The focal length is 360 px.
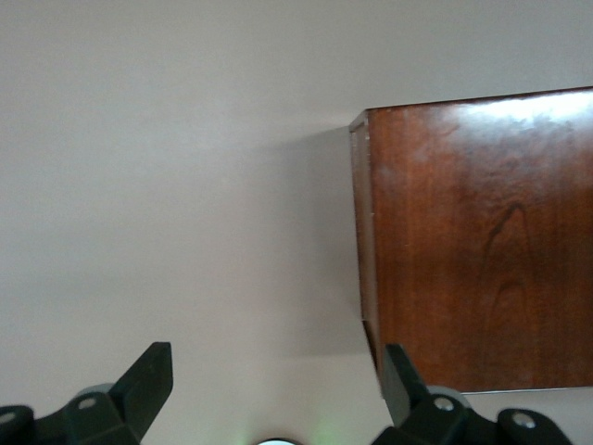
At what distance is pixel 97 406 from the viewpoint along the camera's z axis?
0.11 m

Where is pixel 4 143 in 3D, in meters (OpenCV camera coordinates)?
(-0.515, -0.145, 0.621)

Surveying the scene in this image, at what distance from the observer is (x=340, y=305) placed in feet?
2.11

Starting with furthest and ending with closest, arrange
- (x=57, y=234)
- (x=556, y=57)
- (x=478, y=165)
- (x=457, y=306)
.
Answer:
(x=57, y=234) > (x=556, y=57) > (x=457, y=306) > (x=478, y=165)

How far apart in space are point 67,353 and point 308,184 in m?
0.57

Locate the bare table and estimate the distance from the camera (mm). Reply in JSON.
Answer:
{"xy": [185, 184], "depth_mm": 618}

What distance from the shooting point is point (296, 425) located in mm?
693

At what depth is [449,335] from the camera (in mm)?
419

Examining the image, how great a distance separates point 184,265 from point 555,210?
55.6cm

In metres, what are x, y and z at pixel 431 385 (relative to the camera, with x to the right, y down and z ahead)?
(0.160, 0.192, 0.432)

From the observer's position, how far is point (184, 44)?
57.5 centimetres

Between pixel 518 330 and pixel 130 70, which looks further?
pixel 130 70

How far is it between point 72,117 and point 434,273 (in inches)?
24.54

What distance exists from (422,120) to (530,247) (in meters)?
0.19

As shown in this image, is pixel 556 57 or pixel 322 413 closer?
pixel 556 57

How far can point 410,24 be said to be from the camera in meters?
0.55

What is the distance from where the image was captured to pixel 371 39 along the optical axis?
1.835ft

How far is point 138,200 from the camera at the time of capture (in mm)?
627
